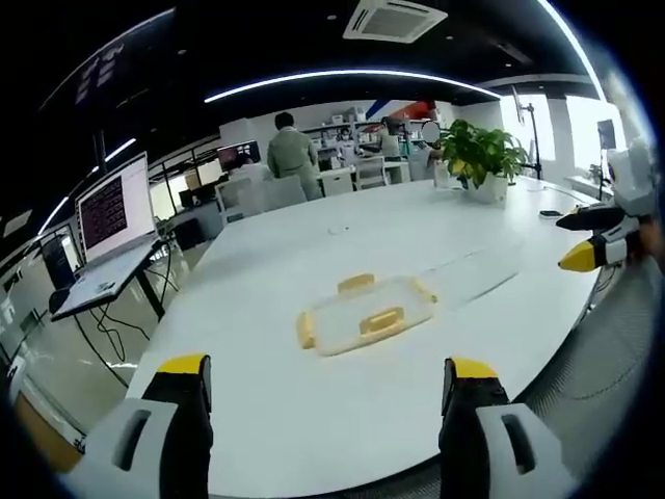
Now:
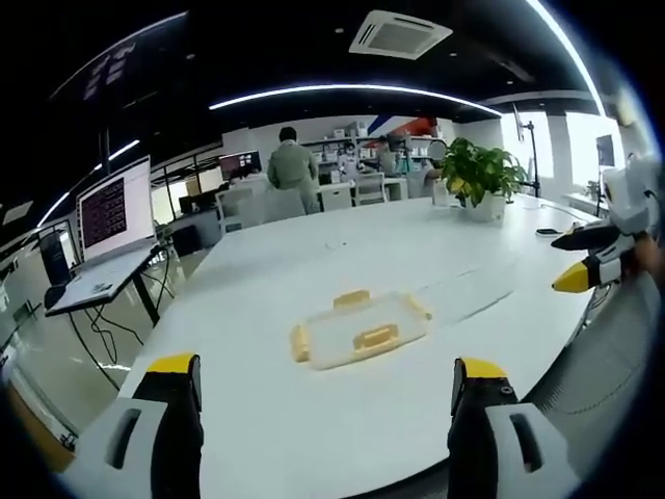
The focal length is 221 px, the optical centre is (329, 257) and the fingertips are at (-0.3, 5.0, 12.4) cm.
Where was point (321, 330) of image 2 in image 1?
[327, 316]
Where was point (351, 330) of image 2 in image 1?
[357, 314]
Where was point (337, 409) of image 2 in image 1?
[344, 395]
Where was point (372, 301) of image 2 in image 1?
[377, 285]
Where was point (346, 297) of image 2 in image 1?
[350, 281]
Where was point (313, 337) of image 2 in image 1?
[318, 323]
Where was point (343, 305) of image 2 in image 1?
[348, 289]
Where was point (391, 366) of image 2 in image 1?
[397, 350]
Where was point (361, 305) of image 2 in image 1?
[366, 288]
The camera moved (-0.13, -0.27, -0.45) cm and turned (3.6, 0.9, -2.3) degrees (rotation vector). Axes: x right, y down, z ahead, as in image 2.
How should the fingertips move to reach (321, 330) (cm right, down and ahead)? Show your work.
Match in image 1: (327, 316)
Lens distortion: small
Without the rotation = (327, 316) rotated by (-3.6, -0.9, 2.3) degrees = (321, 331)
Parallax in y = 331 − 330 = 1 px, too small to triangulate
Depth by eye ≈ 31.9 cm
Right of the camera ≈ -1.1 cm
Down from the camera ≈ 11.0 cm
From the fingertips = (right, down, depth) − fingertips = (-1.1, 11.0, 31.9) − (-0.3, 5.0, 12.4) = (-0.8, 6.0, 19.5) cm
Would closing now pinch that exact spot? no
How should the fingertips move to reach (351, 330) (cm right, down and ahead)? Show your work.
Match in image 1: (357, 314)
Lens distortion: small
Without the rotation = (357, 314) rotated by (-3.6, -0.9, 2.3) degrees = (351, 330)
Parallax in x = 351 − 351 = 0 px, too small to triangulate
Depth by eye ≈ 31.0 cm
Right of the camera ≈ 3.3 cm
Down from the camera ≈ 10.6 cm
From the fingertips = (right, down, depth) − fingertips = (3.3, 10.6, 31.0) − (-0.3, 5.0, 12.4) = (3.6, 5.6, 18.6) cm
Would closing now pinch that exact spot? no
